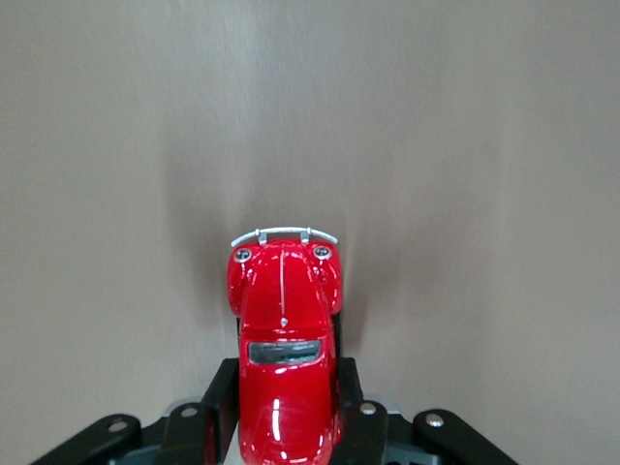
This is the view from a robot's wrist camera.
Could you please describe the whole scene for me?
A glossy red toy car with a silver bumper is between the black jaws of a gripper at the bottom of the view. Behind it is a plain, smooth grey surface with soft shadows and reflections. The rest of the surface looks empty.
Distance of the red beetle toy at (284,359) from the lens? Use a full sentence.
The red beetle toy at (284,359) sits 131 millimeters from the camera.
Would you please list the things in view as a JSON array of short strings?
["red toy car", "black gripper jaws", "plain grey surface"]
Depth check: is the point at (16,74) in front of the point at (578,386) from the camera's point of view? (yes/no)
Yes.
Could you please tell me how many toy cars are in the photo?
There is one toy car in the photo.
